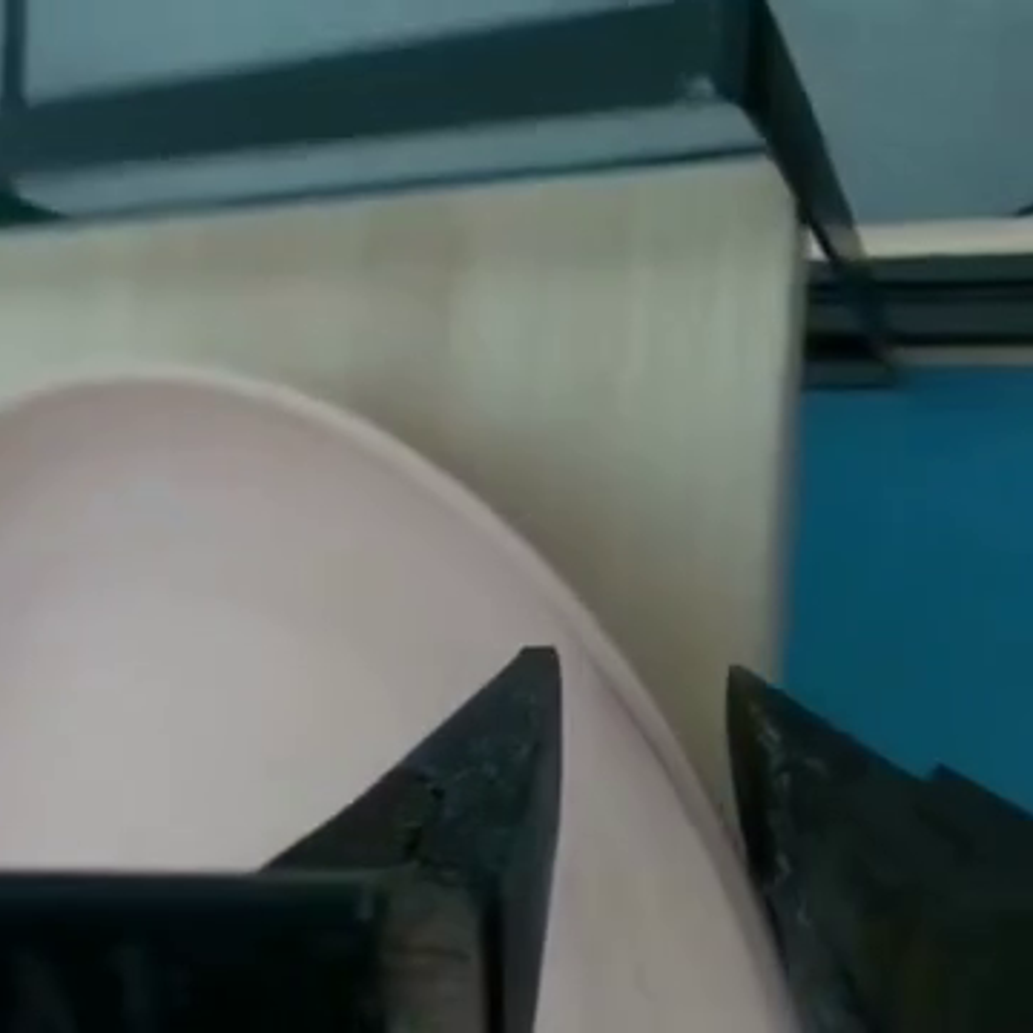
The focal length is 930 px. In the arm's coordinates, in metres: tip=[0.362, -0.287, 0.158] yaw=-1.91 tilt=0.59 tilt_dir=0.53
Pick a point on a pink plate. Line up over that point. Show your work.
Pink plate: at (170, 598)
Spot straight below the gripper: (638, 676)
Gap right in the picture ≈ -0.089 m
Gap up in the picture ≈ 0.006 m
Picture right, in the arm's axes = (cos(yaw), sin(yaw)) = (cos(-1.91), sin(-1.91)) = (-0.333, -0.943)
Picture up, in the arm's axes = (-sin(yaw), cos(yaw)) = (0.943, -0.333)
Move = gap right * picture right + gap up * picture up = -0.089 * (-0.333, -0.943) + 0.006 * (0.943, -0.333) = (0.035, 0.082) m
New position = tip + move = (0.362, -0.287) + (0.035, 0.082) = (0.397, -0.205) m
Length of the move = sqrt(0.035^2 + 0.082^2) = 0.089 m
Lined up to begin with (within 0.02 m)? 0.089 >= 0.02, so no
